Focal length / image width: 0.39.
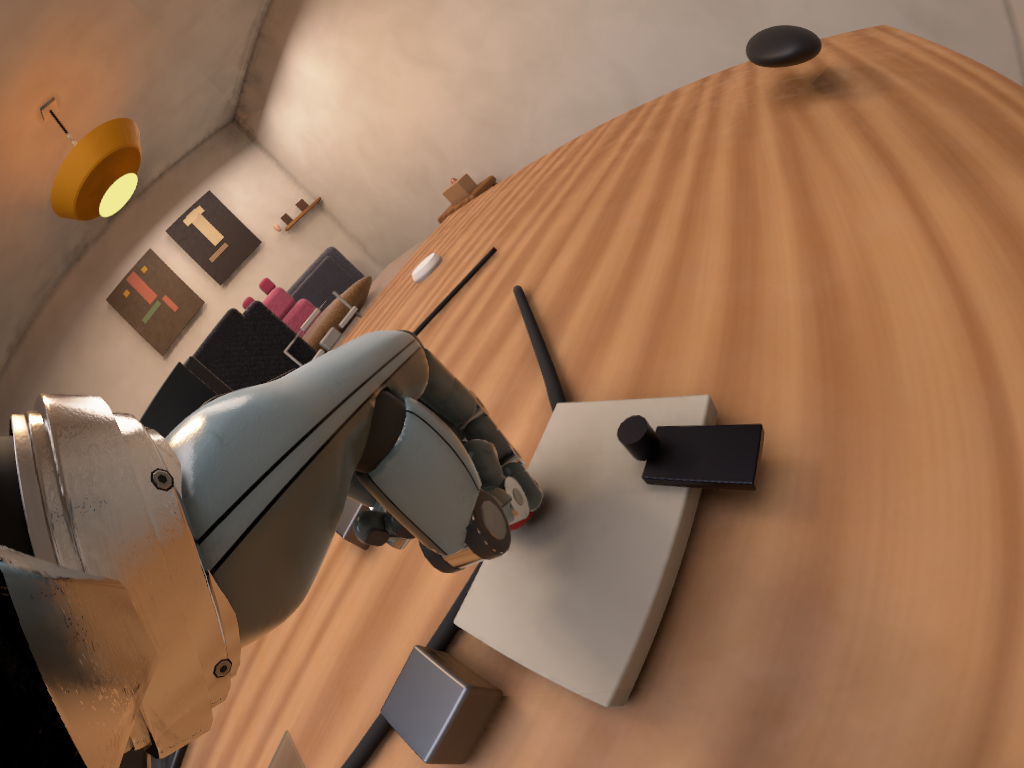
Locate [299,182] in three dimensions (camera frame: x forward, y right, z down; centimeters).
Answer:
(329.4, -216.9, -205.6)

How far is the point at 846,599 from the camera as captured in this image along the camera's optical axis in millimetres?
102

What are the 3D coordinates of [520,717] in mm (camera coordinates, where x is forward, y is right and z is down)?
(155, 4, 173)

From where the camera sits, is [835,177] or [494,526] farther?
[835,177]

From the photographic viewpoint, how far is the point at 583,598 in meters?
0.164

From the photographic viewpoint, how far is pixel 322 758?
0.192m

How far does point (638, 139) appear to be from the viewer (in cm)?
64.1

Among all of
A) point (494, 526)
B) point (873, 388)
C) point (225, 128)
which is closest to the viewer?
point (494, 526)

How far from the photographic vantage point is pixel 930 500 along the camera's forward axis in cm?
9.5

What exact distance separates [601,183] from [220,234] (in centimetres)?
367.7

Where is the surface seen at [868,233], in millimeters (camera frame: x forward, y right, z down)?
(188, 254, -107)

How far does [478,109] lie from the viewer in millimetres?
2081

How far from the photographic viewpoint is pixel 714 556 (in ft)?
0.514

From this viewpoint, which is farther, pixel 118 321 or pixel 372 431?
pixel 118 321

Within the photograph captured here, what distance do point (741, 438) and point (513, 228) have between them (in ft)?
2.191

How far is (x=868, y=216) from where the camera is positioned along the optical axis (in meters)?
0.193

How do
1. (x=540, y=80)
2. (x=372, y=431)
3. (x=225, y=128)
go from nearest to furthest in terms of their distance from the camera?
1. (x=372, y=431)
2. (x=540, y=80)
3. (x=225, y=128)

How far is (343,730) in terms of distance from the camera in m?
0.205

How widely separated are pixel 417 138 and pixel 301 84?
121.4cm

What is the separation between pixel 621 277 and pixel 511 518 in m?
0.286

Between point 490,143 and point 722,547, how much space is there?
8.856 ft

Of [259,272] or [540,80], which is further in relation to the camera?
[259,272]

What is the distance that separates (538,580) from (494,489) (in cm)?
7.6
